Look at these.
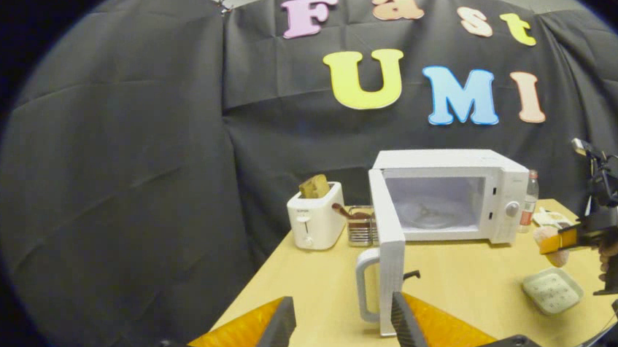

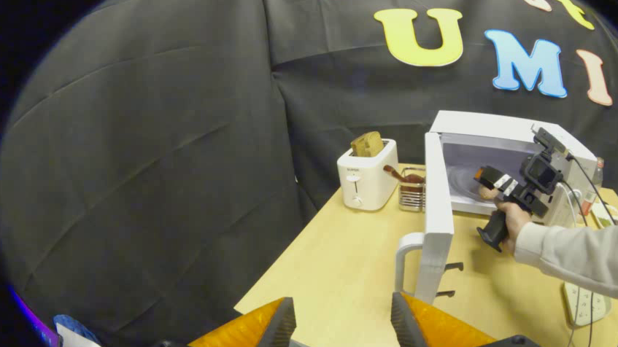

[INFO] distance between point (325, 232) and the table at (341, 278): 189 millimeters
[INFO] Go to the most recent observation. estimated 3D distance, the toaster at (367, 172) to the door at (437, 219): 391 millimeters
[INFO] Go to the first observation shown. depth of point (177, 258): 721 millimeters
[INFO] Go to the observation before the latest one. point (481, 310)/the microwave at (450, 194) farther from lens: the microwave at (450, 194)
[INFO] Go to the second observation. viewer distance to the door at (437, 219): 235 millimeters
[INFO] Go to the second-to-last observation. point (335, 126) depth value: 1017 millimeters
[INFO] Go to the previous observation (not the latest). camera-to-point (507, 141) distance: 812 millimeters
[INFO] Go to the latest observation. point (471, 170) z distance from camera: 665 millimeters
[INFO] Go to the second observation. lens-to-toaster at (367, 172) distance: 620 millimeters
